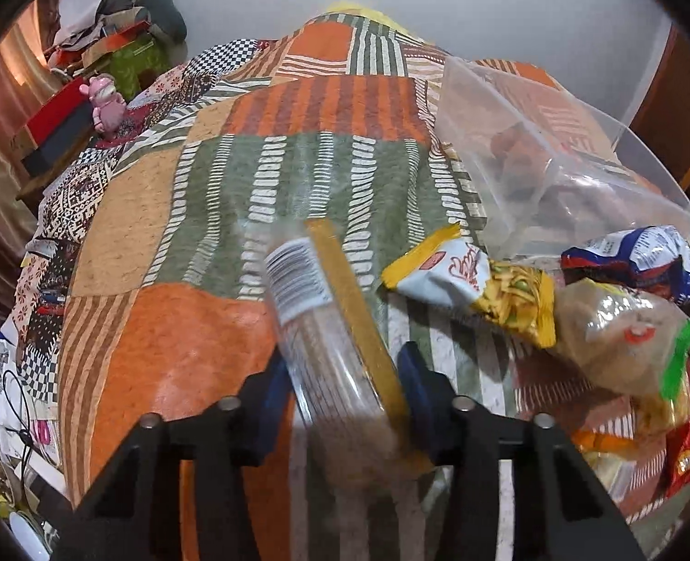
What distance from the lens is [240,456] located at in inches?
2.54

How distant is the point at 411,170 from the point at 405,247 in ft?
0.21

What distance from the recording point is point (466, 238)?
16.4 cm

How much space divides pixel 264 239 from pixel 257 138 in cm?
8.6

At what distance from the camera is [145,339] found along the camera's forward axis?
0.394 ft

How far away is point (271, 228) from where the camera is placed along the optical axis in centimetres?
16.4

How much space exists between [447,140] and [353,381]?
0.21 m

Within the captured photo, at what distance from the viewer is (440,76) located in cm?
37.7

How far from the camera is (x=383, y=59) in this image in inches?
15.71

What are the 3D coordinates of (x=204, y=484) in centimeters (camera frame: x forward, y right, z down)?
(4.7, -3.3, 4.8)

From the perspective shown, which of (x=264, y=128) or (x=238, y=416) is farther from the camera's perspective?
(x=264, y=128)

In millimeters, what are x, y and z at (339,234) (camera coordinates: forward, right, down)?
(153, -3, -25)

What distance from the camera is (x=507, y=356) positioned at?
0.12 m

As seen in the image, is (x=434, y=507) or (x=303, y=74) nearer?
(x=434, y=507)

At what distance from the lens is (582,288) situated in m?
0.09

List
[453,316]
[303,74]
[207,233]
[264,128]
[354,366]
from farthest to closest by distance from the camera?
[303,74] → [264,128] → [207,233] → [453,316] → [354,366]

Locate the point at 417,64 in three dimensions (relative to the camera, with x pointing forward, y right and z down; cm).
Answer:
(38.6, 12.9, -38.8)

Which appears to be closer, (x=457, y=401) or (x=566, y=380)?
(x=457, y=401)

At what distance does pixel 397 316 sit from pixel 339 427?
0.192 feet

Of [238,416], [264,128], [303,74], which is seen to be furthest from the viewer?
[303,74]

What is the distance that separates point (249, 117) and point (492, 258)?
8.02 inches

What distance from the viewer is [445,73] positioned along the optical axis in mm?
179

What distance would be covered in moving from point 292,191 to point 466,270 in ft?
0.38
